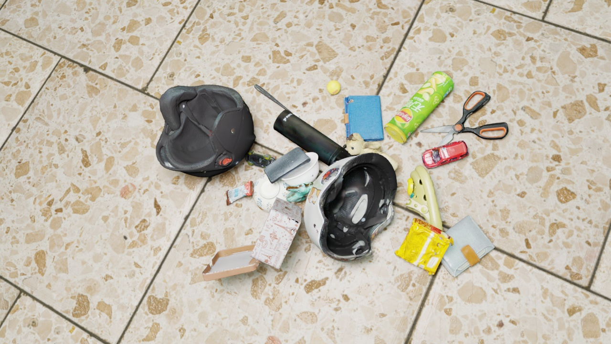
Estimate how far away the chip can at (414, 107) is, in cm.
119.3
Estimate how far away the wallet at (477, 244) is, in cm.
109.7
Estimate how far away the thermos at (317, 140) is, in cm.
121.7
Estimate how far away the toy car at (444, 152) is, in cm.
115.6
